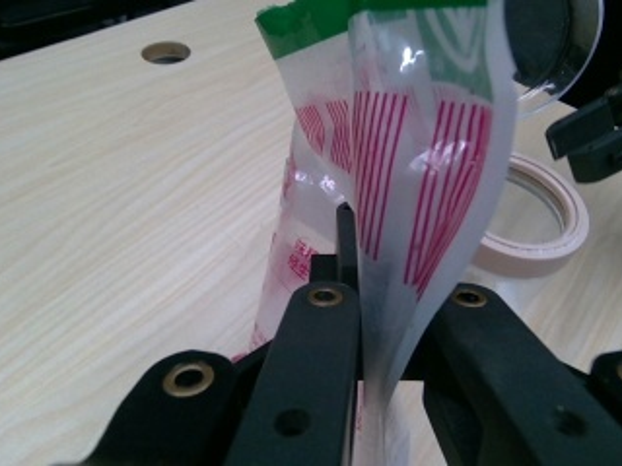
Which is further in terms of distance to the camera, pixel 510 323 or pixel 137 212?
pixel 137 212

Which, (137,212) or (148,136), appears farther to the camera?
(148,136)

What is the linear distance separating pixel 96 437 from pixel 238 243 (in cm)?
13.6

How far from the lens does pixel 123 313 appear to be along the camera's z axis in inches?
10.21

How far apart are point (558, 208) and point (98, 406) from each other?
0.262 metres

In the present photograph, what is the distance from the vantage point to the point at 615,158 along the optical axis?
0.217 m

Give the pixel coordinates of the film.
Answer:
(418, 195)

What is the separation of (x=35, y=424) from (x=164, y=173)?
18.6 cm

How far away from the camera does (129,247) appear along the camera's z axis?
0.291 metres

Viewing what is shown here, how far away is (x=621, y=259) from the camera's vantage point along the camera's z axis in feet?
0.993

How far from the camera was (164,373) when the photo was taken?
0.062m

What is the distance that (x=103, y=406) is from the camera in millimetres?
225

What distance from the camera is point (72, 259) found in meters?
0.283

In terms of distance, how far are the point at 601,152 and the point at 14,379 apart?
337mm

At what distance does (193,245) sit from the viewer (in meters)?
0.294

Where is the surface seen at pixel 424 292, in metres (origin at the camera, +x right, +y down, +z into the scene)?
(0.020, 0.010, 0.073)

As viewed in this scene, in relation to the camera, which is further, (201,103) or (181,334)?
(201,103)

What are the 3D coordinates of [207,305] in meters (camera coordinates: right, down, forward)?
(-0.063, 0.045, 0.265)
